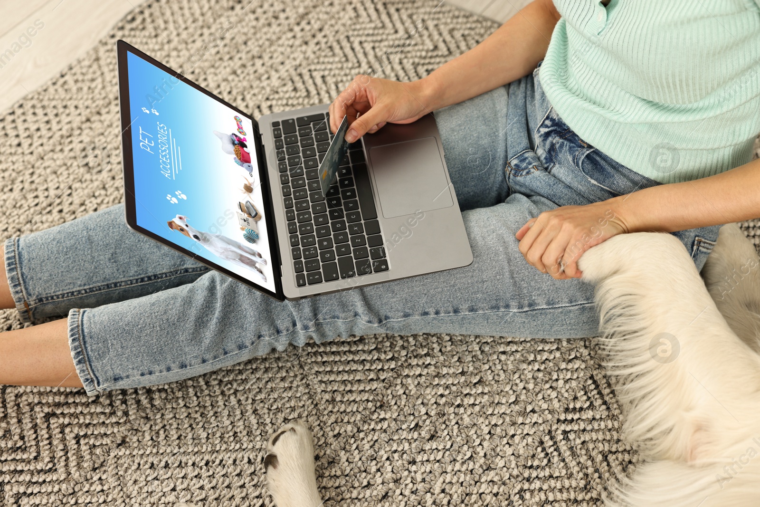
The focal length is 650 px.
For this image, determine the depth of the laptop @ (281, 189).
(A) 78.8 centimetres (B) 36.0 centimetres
(A) 78.8 centimetres
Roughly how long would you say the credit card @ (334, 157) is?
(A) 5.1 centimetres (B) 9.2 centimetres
(B) 9.2 centimetres
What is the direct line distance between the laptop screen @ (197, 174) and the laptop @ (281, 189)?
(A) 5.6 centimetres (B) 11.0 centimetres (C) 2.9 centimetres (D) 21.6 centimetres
(B) 11.0 centimetres
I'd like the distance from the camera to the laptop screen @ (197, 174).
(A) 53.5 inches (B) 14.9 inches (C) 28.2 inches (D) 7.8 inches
(C) 28.2 inches
